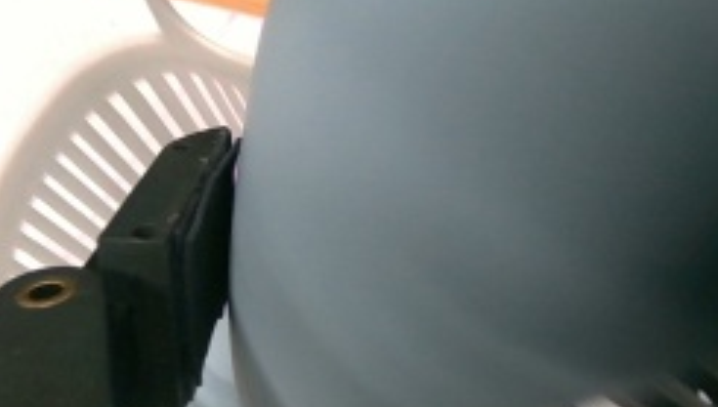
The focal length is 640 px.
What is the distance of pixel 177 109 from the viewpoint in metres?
0.180

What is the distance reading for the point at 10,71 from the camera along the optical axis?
30.2 centimetres

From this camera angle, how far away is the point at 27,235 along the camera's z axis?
0.156 metres

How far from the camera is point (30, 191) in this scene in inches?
6.14

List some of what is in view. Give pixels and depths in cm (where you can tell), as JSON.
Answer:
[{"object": "basket", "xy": [80, 177], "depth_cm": 17.2}, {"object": "brush", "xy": [596, 106]}]

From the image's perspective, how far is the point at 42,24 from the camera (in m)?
0.315

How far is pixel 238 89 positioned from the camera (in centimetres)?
16.4

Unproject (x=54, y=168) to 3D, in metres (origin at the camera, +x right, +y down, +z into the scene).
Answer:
(-0.080, -0.009, 0.163)

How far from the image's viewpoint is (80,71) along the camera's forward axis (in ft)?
0.532

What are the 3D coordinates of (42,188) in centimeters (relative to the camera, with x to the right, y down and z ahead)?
(-8.1, -0.4, 16.0)

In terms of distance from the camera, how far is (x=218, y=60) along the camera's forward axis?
0.158m
